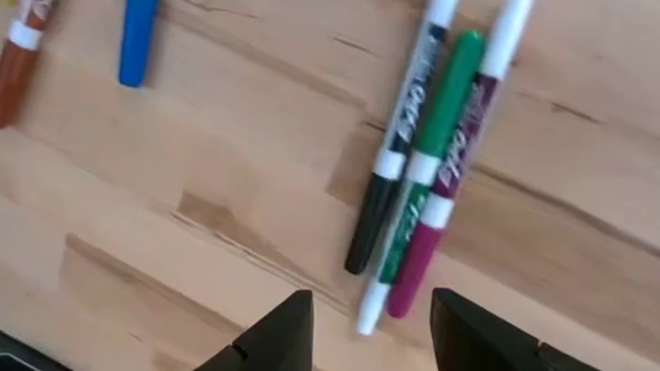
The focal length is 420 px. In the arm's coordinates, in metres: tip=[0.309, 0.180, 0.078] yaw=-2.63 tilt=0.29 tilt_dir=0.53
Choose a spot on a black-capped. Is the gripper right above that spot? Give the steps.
Black-capped: at (382, 206)
Going straight down, the gripper lands at: (412, 217)
Offset right in the image: about -0.013 m
Offset up in the image: about 0.004 m
Image right, in the arm's axes = (cos(yaw), sin(yaw)) = (cos(-2.63), sin(-2.63)) = (-0.872, -0.490)
Image up, in the arm's axes = (-sin(yaw), cos(yaw)) = (0.490, -0.872)
Move = offset right * image right + offset up * image up = -0.013 * (-0.872, -0.490) + 0.004 * (0.490, -0.872) = (0.013, 0.003) m
Goal = tip + move = (0.309, 0.180) + (0.013, 0.003) = (0.322, 0.183) m
Length of the move = sqrt(0.013^2 + 0.003^2) = 0.013 m
Lined up (within 0.02 m)? 0.013 < 0.02, so yes
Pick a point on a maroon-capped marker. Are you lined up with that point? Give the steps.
Maroon-capped marker: at (435, 240)
Going straight down, the gripper lands at: (412, 217)
Offset right in the image: about 0.010 m
Offset up in the image: about -0.009 m
Image right, in the arm's axes = (cos(yaw), sin(yaw)) = (cos(-2.63), sin(-2.63)) = (-0.872, -0.490)
Image up, in the arm's axes = (-sin(yaw), cos(yaw)) = (0.490, -0.872)
Move = offset right * image right + offset up * image up = 0.010 * (-0.872, -0.490) + (-0.009) * (0.490, -0.872) = (-0.013, 0.003) m
Goal = tip + move = (0.309, 0.180) + (-0.013, 0.003) = (0.296, 0.183) m
Length of the move = sqrt((-0.013)^2 + 0.003^2) = 0.013 m
Lined up (within 0.02 m)? 0.013 < 0.02, so yes
